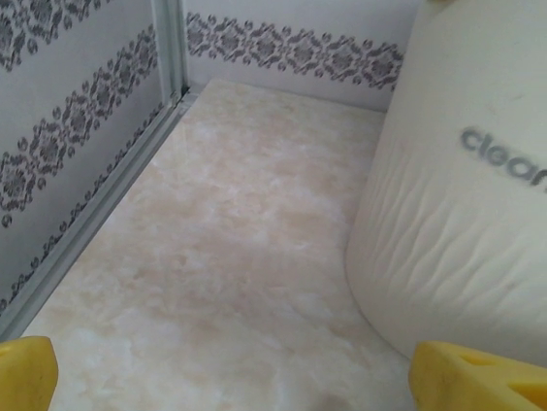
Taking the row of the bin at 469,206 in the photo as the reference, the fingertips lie below it.
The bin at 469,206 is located 18.7cm from the end effector's fingertips.
